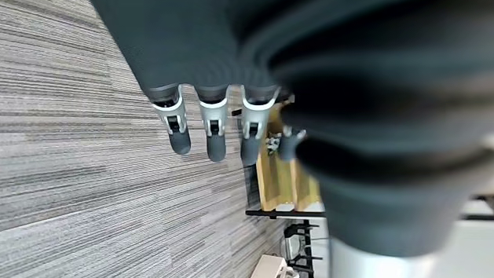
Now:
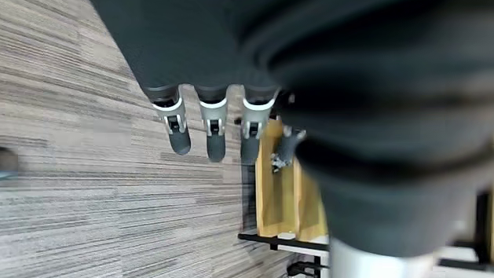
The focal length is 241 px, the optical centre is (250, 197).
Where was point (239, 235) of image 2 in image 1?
[247, 212]
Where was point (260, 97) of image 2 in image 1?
on the gripper
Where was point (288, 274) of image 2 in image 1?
[285, 236]
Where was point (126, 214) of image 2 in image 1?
[166, 212]
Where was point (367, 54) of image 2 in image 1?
on the gripper
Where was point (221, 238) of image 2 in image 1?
[233, 217]
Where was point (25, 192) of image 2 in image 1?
[99, 210]
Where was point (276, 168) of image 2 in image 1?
[271, 150]
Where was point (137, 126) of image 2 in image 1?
[162, 138]
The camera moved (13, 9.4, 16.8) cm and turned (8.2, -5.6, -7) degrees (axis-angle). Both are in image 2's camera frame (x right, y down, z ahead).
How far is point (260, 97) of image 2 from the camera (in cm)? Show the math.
Same point in image 1: it moves with the camera, so can't triangulate
Depth: about 10.8 cm
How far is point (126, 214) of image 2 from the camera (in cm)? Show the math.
Same point in image 1: (166, 212)
Lens distortion: small
Without the rotation = (166, 212) rotated by (-8.2, 5.6, 7) degrees = (187, 237)
Disparity in x = 187 - 126 = 61 px
Pixels from centre = 187 - 250 = -63 px
Depth = (focal length * move right - pixels from centre * move ahead) / disparity = (241 * 13 - (-63) * 16.8) / 61 = (3133 - (-1058.4)) / 61 = 4191.4 / 61 = 68.7 cm
